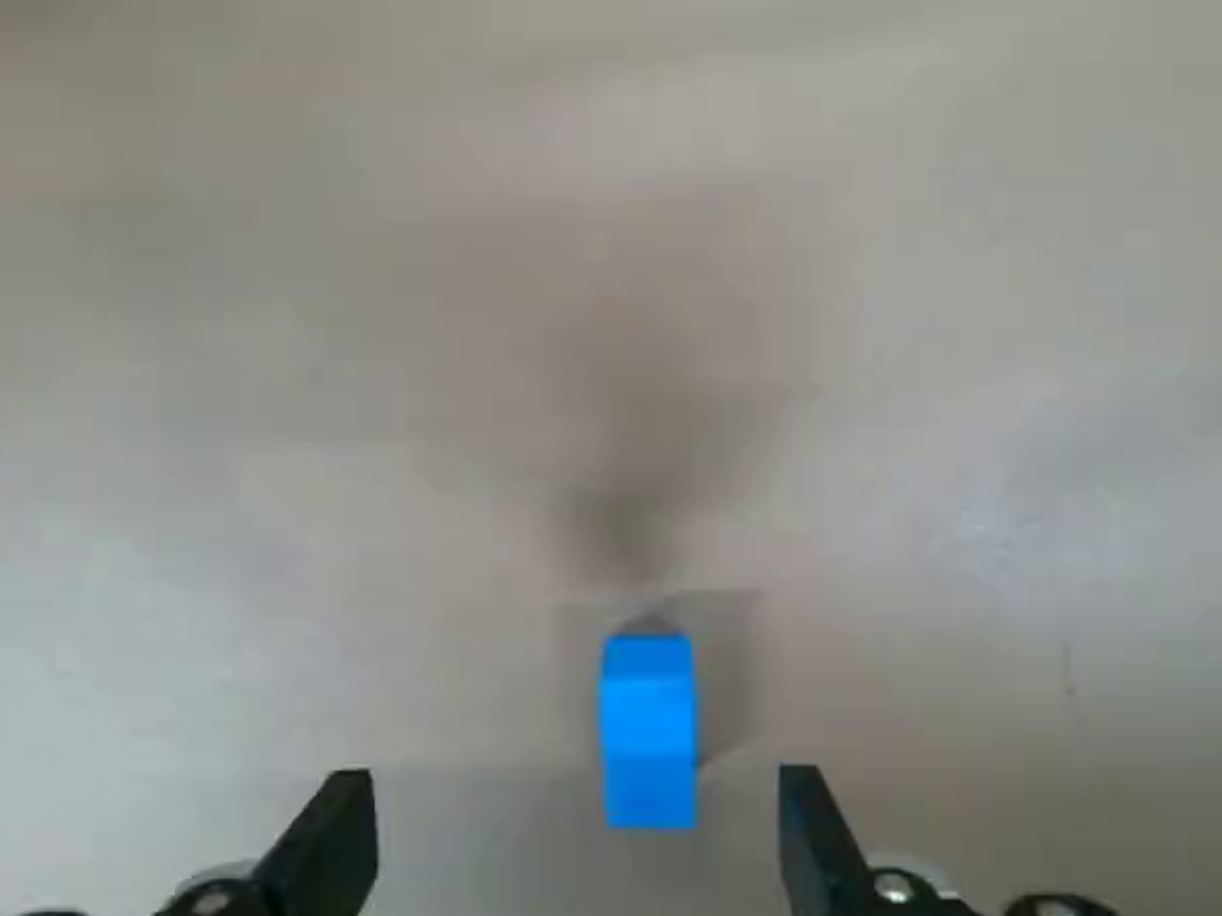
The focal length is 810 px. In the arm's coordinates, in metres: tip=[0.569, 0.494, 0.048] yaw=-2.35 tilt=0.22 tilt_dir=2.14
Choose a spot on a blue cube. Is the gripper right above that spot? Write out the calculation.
Blue cube: at (646, 731)
Spot straight below the gripper: (599, 675)
Error right in the image ≈ 0.011 m
Error up in the image ≈ 0.004 m
Image right, in the arm's axes = (cos(yaw), sin(yaw)) = (cos(-2.35), sin(-2.35)) = (-0.703, -0.711)
Image up, in the arm's axes = (-sin(yaw), cos(yaw)) = (0.711, -0.703)
Move = error right × image right + error up × image up = 0.011 × (-0.703, -0.711) + 0.004 × (0.711, -0.703) = (-0.005, -0.011) m
Target = tip + move = (0.569, 0.494) + (-0.005, -0.011) = (0.564, 0.483) m
Distance to move = √((-0.005)² + (-0.011)²) = 0.012 m
Lined up (within 0.02 m)? 0.012 < 0.02, so yes
